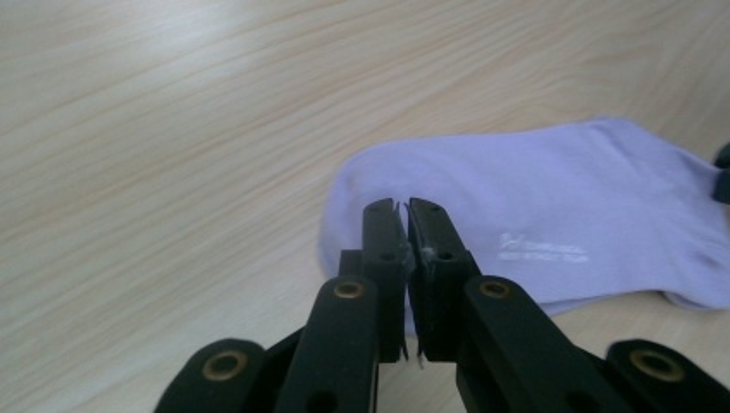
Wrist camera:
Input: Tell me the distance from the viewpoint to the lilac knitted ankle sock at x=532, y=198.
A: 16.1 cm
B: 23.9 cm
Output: A
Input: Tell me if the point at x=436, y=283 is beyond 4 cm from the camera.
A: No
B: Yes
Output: B
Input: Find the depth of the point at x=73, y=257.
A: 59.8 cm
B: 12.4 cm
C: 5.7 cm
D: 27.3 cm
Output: B
